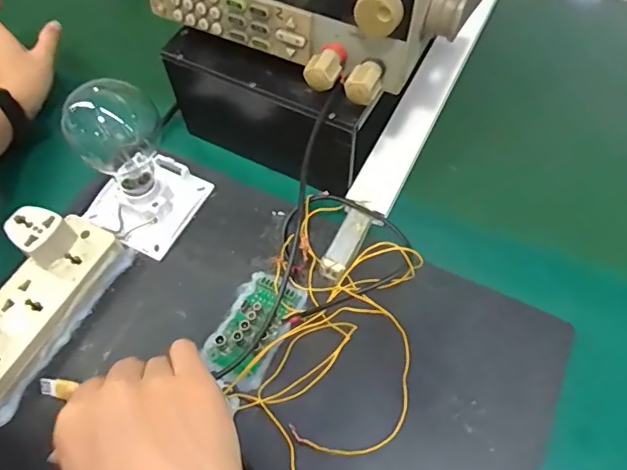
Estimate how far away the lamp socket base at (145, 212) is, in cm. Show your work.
Endpoints: (181, 163), (121, 243)
Actual size ≈ 9.0 cm
Size in the image = √((181 - 121)² + (243 - 163)²) = 100 px
Focal length ≈ 500 px
Distance = focal length · actual size / size in the image = 500 · 9.0 / 100 = 45.0 cm
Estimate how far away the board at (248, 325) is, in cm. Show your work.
Endpoints: (276, 284), (221, 381)
Actual size ≈ 8.8 cm
Size in the image = √((276 - 221)² + (381 - 284)²) = 112 px
Distance = focal length · actual size / size in the image = 500 · 8.8 / 112 = 39.3 cm
